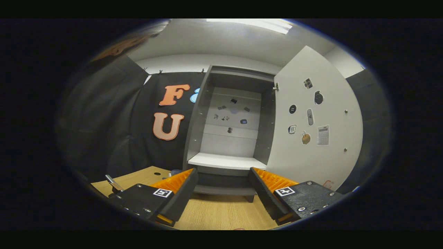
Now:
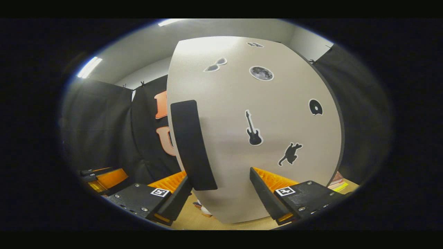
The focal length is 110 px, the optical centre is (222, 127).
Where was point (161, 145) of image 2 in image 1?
[153, 127]
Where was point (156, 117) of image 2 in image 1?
[160, 103]
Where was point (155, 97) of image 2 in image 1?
[167, 87]
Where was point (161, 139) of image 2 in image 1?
[155, 122]
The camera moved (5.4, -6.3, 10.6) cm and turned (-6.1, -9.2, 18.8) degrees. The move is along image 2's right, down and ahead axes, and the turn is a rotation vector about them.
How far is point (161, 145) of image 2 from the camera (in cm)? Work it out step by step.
In image 1: (153, 127)
Lens distortion: too large to triangulate
Depth ≈ 68.4 cm
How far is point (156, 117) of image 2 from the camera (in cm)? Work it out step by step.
In image 1: (160, 103)
Lens distortion: too large to triangulate
Depth ≈ 67.7 cm
